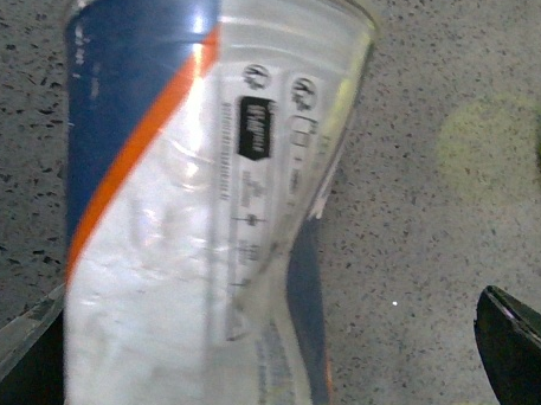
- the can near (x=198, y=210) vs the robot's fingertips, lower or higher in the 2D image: higher
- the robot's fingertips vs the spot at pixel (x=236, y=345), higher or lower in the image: higher
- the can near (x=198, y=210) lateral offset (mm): left: 13
